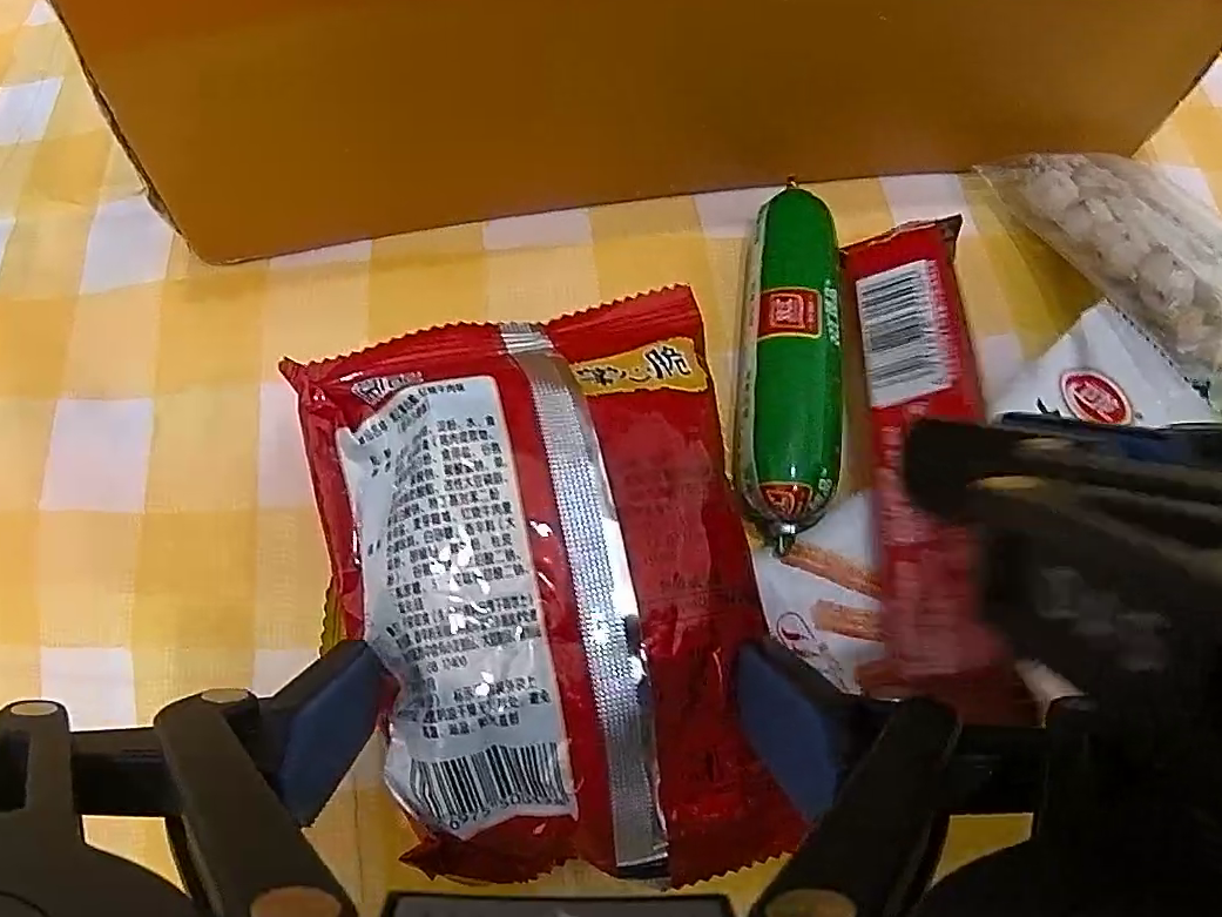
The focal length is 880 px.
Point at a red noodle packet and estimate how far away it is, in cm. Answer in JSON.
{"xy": [530, 518], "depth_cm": 14.3}
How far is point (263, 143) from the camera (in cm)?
17.4
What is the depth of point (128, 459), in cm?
19.4
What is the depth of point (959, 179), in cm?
23.1
